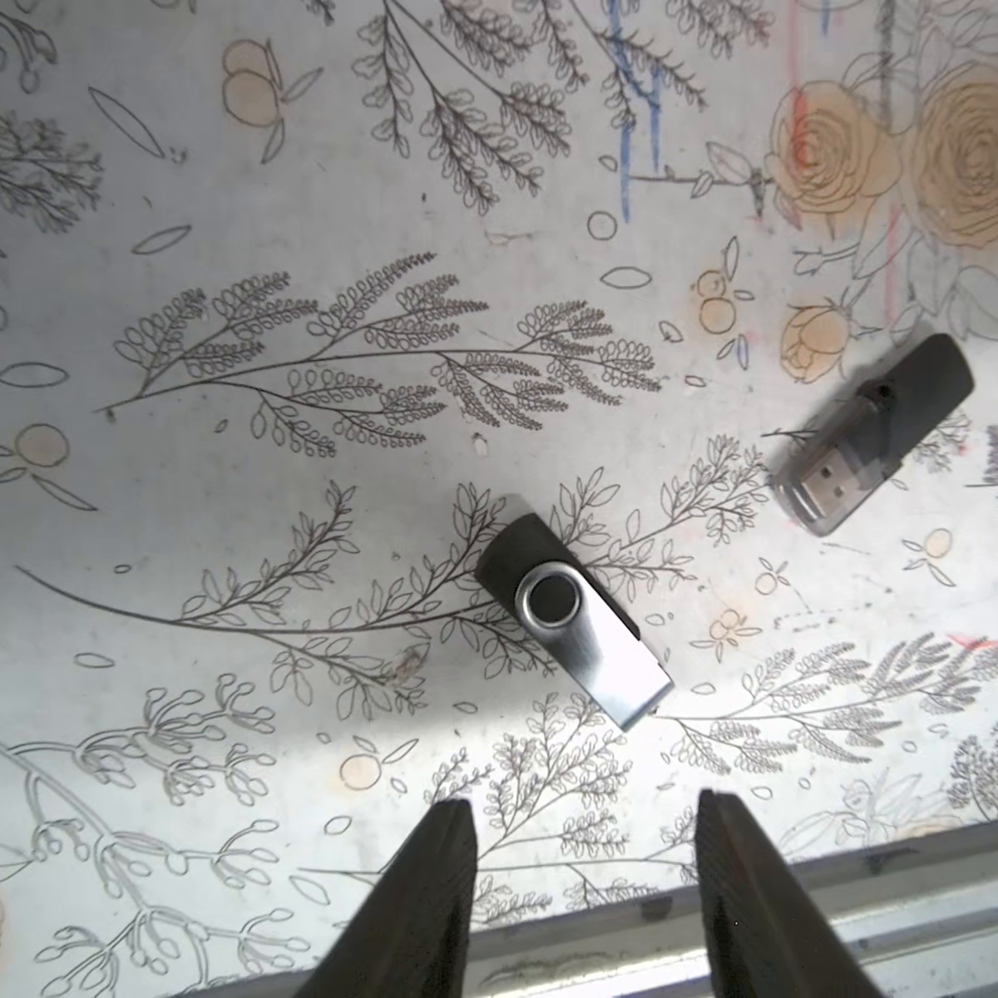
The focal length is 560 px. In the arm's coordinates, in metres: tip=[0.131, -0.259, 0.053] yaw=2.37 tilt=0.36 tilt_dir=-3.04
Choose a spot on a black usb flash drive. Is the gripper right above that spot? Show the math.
Black usb flash drive: at (568, 621)
Where the gripper would land: (530, 684)
Error right in the image ≈ 0.008 m
Error up in the image ≈ 0.016 m
Image right, in the arm's axes = (cos(yaw), sin(yaw)) = (cos(2.37), sin(2.37)) = (-0.717, 0.697)
Image up, in the arm's axes = (-sin(yaw), cos(yaw)) = (-0.697, -0.717)
Move = error right × image right + error up × image up = 0.008 × (-0.717, 0.697) + 0.016 × (-0.697, -0.717) = (-0.017, -0.006) m
Target = tip + move = (0.131, -0.259) + (-0.017, -0.006) = (0.114, -0.265) m
Distance to move = √((-0.017)² + (-0.006)²) = 0.018 m
Lined up (within 0.02 m)? 0.018 < 0.02, so yes
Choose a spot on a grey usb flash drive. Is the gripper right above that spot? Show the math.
Grey usb flash drive: at (875, 432)
Where the gripper would land: (530, 684)
Error right in the image ≈ 0.083 m
Error up in the image ≈ 0.055 m
Image right, in the arm's axes = (cos(yaw), sin(yaw)) = (cos(2.37), sin(2.37)) = (-0.717, 0.697)
Image up, in the arm's axes = (-sin(yaw), cos(yaw)) = (-0.697, -0.717)
Move = error right × image right + error up × image up = 0.083 × (-0.717, 0.697) + 0.055 × (-0.697, -0.717) = (-0.098, 0.018) m
Target = tip + move = (0.131, -0.259) + (-0.098, 0.018) = (0.033, -0.241) m
Distance to move = √((-0.098)² + 0.018²) = 0.100 m
Lined up (within 0.02 m)? 0.100 ≥ 0.02, so no
